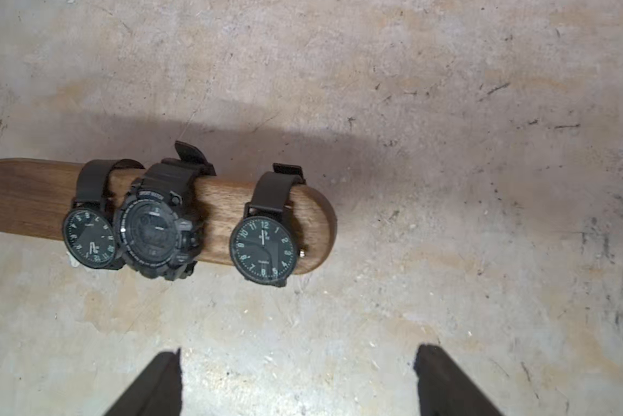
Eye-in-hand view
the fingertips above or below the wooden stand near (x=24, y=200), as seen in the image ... below
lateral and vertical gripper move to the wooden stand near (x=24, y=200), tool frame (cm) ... 18.6 left, 3.9 down
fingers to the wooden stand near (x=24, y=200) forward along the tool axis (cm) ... 14.9
